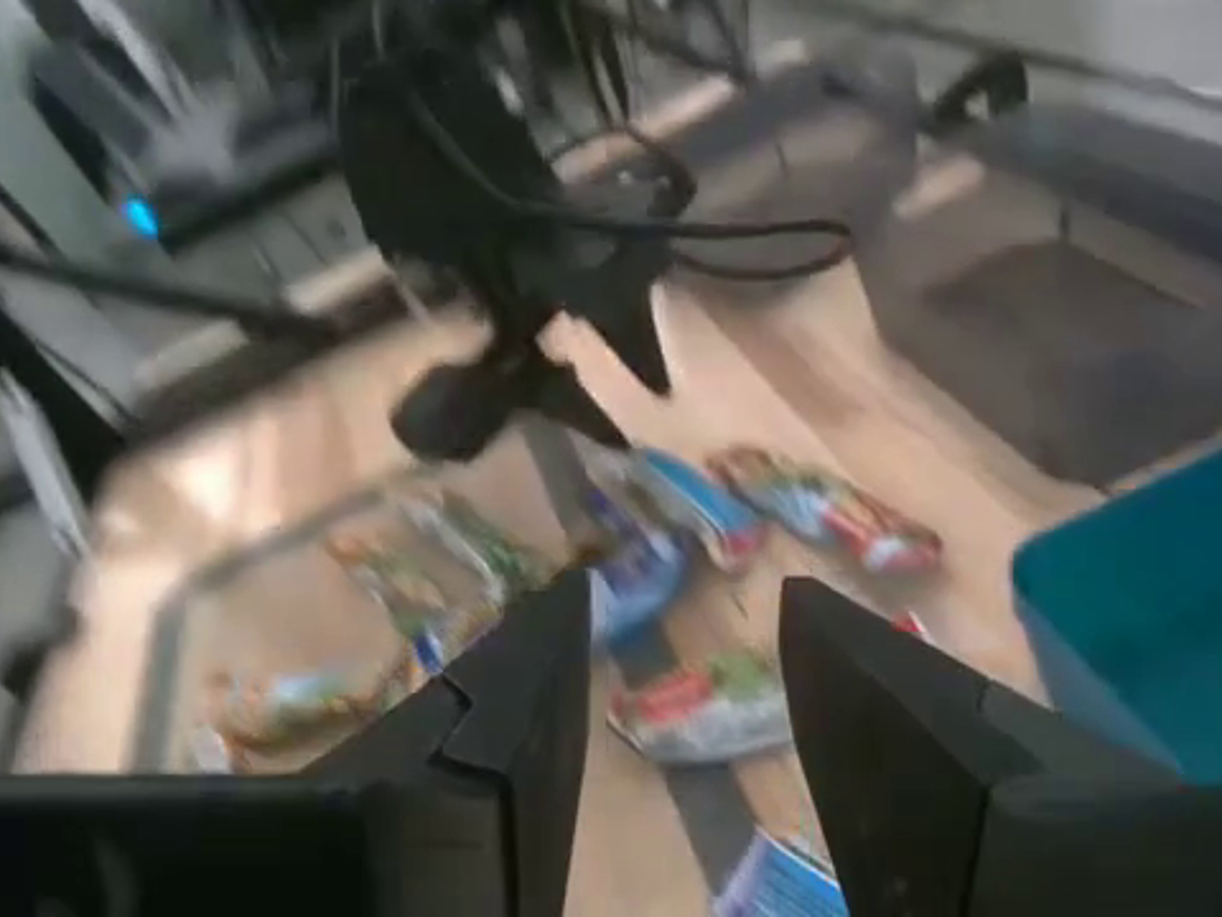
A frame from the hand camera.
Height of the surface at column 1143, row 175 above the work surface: 2.1 inches
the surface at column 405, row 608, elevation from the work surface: 0.7 inches
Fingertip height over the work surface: 8.6 inches
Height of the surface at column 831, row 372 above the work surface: 0.0 inches
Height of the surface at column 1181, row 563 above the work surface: 1.1 inches
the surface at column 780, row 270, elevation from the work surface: 0.7 inches
